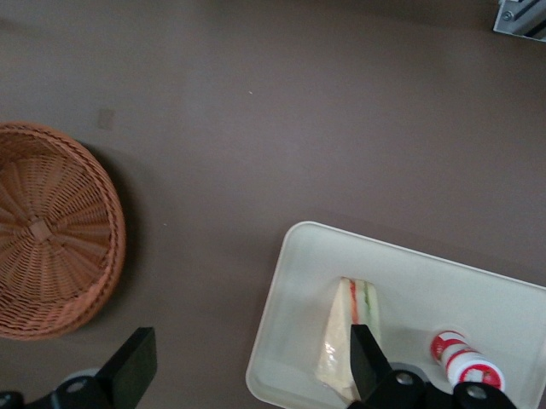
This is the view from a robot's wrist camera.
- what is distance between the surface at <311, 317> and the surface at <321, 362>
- Looks like 59 mm.
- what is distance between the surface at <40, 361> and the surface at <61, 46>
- Looks like 475 mm.
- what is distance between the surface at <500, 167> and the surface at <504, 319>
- Looks like 203 mm.
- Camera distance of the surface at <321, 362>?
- Roughly 439 mm from the viewpoint.
